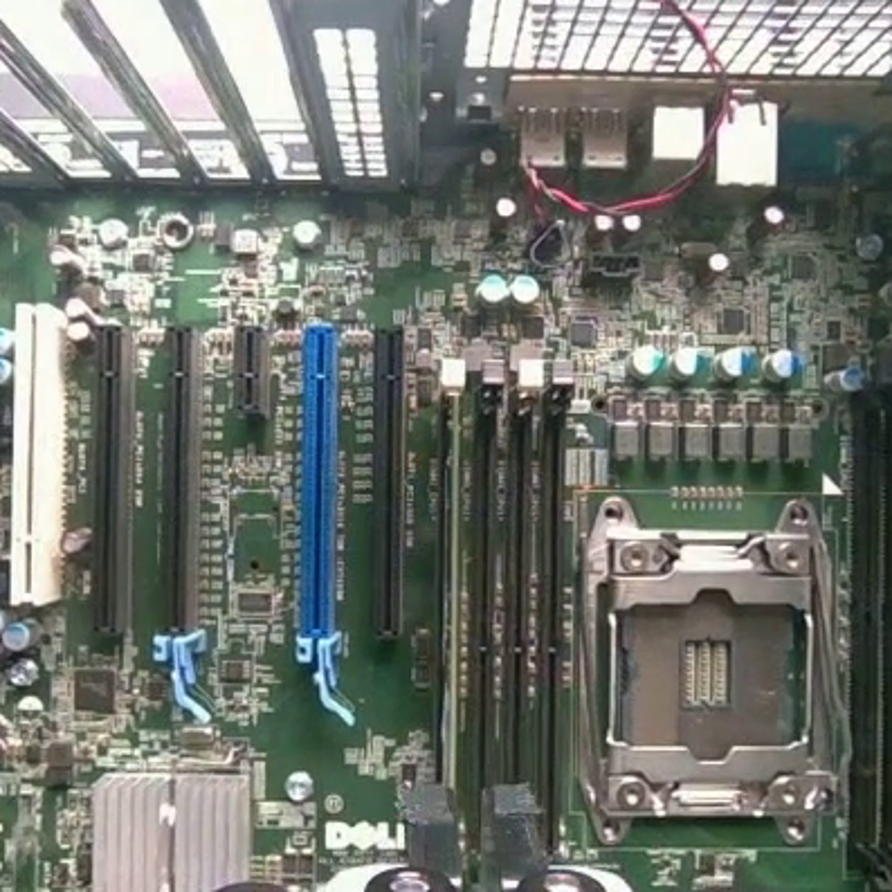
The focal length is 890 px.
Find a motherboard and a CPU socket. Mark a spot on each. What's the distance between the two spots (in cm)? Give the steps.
Motherboard: pixel (365, 502), depth ≈ 26.7 cm
CPU socket: pixel (704, 625), depth ≈ 26.4 cm
Difference across the image ≈ 10.8 cm
Depth difference = 26.7 − 26.4 = 0.3 cm
Total distance = √(difference across the image² + depth difference²) = √(10.8² + 0.3²) = 10.8 cm
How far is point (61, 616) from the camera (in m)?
0.265
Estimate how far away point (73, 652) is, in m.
0.265
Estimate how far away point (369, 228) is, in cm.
26.9
